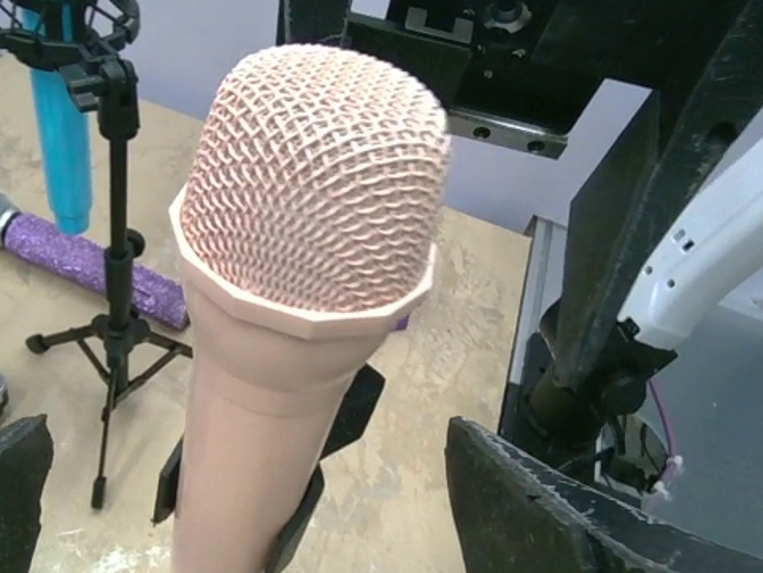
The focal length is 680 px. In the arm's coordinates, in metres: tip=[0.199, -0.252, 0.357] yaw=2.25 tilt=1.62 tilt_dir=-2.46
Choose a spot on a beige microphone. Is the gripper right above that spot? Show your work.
Beige microphone: pixel (308, 205)
Where the gripper would land: (246, 433)
Gap right in the image ≈ 0.003 m
Gap up in the image ≈ 0.001 m
Image right, in the arm's axes = (cos(yaw), sin(yaw)) = (cos(2.25), sin(2.25)) = (-0.628, 0.778)
Image up, in the arm's axes = (-sin(yaw), cos(yaw)) = (-0.778, -0.628)
Move = gap right * image right + gap up * image up = 0.003 * (-0.628, 0.778) + 0.001 * (-0.778, -0.628) = (-0.003, 0.002) m
Goal = tip + move = (0.199, -0.252) + (-0.003, 0.002) = (0.196, -0.250) m
Length of the move = sqrt((-0.003)^2 + 0.002^2) = 0.004 m
Lined up (within 0.02 m)? 0.004 < 0.02, so yes
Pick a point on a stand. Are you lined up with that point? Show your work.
Stand: pixel (83, 61)
Where the gripper would land: (246, 433)
Gap right in the image ≈ -0.091 m
Gap up in the image ≈ 0.263 m
Image right, in the arm's axes = (cos(yaw), sin(yaw)) = (cos(2.25), sin(2.25)) = (-0.628, 0.778)
Image up, in the arm's axes = (-sin(yaw), cos(yaw)) = (-0.778, -0.628)
Move = gap right * image right + gap up * image up = -0.091 * (-0.628, 0.778) + 0.263 * (-0.778, -0.628) = (-0.147, -0.236) m
Goal = tip + move = (0.199, -0.252) + (-0.147, -0.236) = (0.052, -0.488) m
Length of the move = sqrt((-0.147)^2 + (-0.236)^2) = 0.278 m
Lined up (within 0.02 m)? 0.278 >= 0.02, so no
